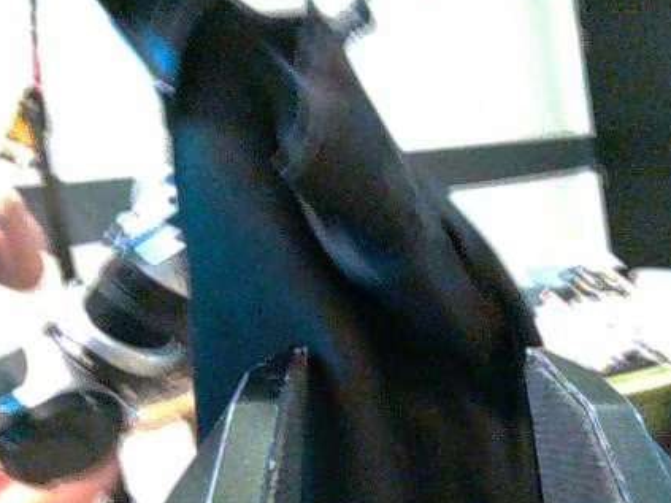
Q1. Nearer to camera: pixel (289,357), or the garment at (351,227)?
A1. Pixel (289,357)

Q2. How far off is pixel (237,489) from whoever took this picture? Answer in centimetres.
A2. Approximately 6.9 centimetres

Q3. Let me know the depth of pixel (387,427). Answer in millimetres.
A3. Approximately 102 millimetres

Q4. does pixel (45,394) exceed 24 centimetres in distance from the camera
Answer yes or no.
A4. Yes

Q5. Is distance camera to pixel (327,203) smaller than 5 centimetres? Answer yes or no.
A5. No

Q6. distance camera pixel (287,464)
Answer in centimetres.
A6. Approximately 7.5 centimetres

